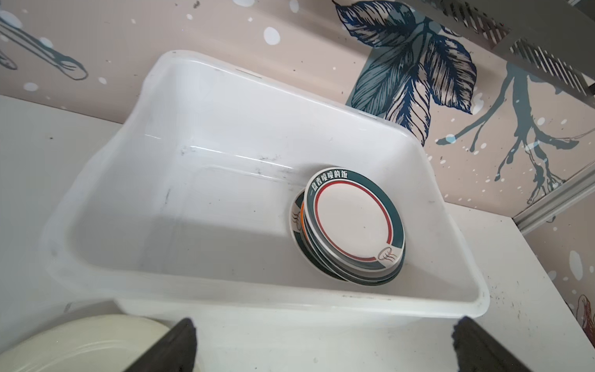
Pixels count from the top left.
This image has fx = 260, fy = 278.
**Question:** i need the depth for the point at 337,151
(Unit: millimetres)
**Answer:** 489 mm

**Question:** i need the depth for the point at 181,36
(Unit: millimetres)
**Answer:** 385 mm

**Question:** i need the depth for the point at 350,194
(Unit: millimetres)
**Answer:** 455 mm

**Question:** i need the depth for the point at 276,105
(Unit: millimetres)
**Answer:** 427 mm

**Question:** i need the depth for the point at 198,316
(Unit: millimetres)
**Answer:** 301 mm

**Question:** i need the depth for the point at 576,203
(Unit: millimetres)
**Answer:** 604 mm

